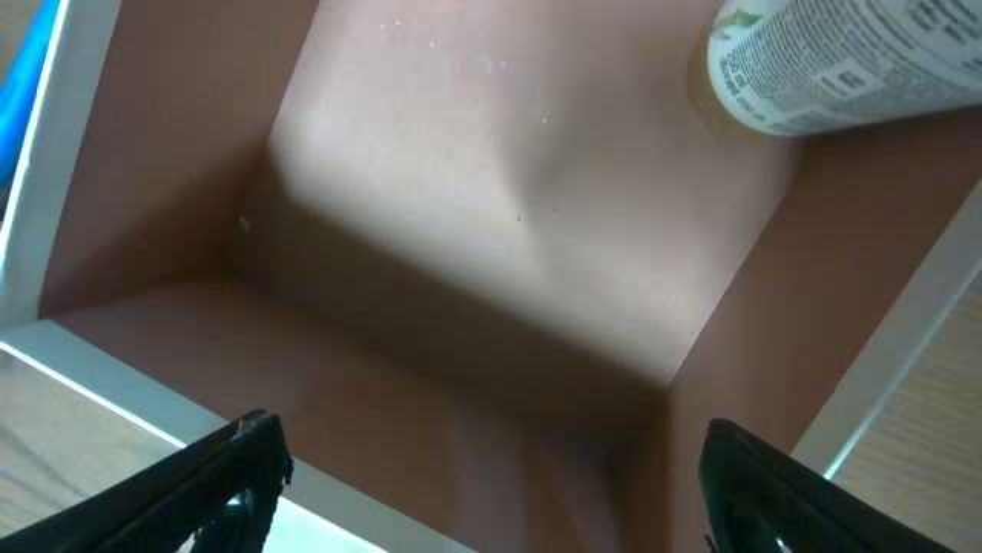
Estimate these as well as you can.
Q1. Relative to the gripper, how far over to the left or right is the bottle?
A1. Should be 3 inches to the right.

Q2. Measured only along the gripper's pointing direction, how far away from the fingertips is the bottle?
A2. The bottle: 2 inches.

Q3. Up or down, in the image from the gripper's camera, to point the fingers at the bottle?
A3. Go up.

